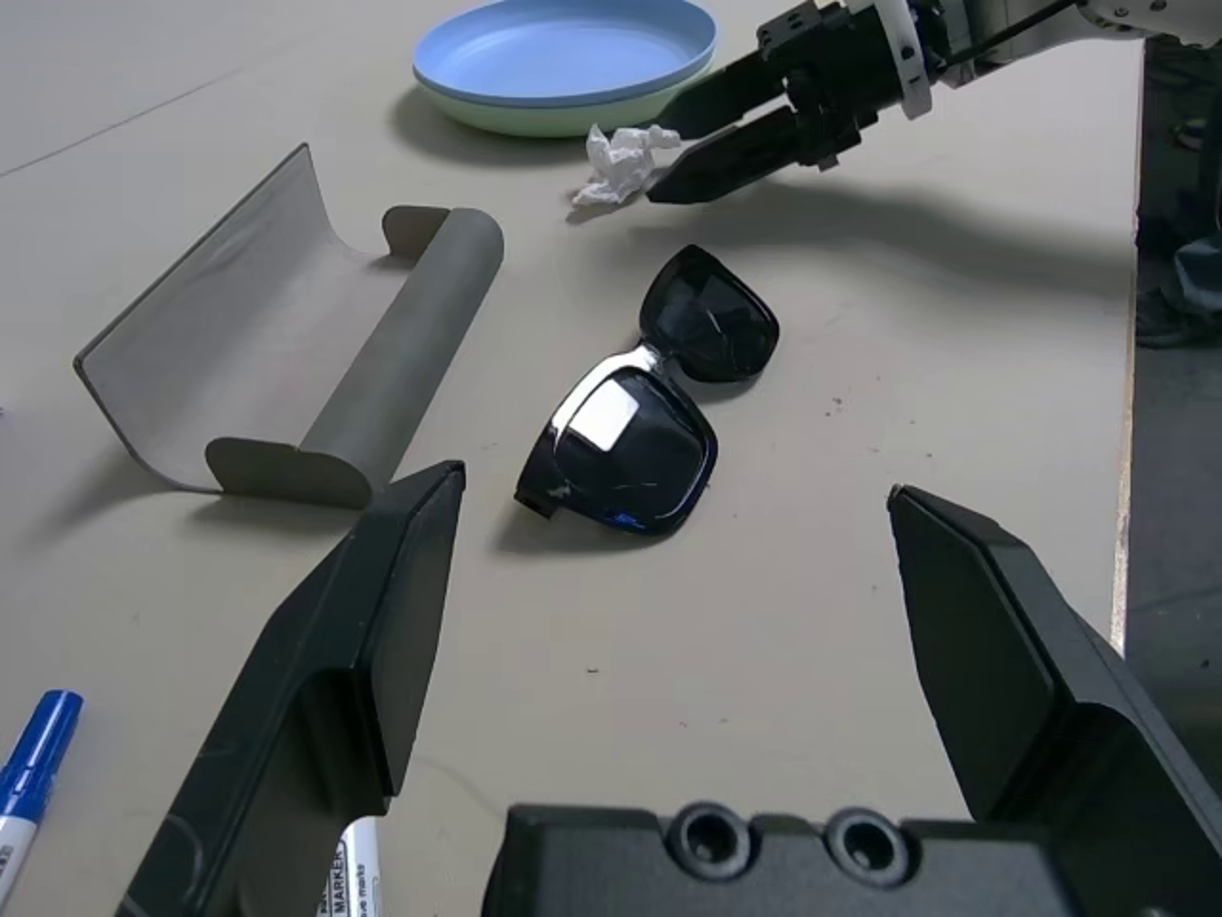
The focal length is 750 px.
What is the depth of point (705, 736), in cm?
19.9
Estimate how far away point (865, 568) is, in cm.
23.4
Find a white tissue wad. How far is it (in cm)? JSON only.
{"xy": [621, 161], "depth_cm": 38.0}
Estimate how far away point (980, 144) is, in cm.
41.6
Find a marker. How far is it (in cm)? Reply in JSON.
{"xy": [27, 778], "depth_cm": 18.3}
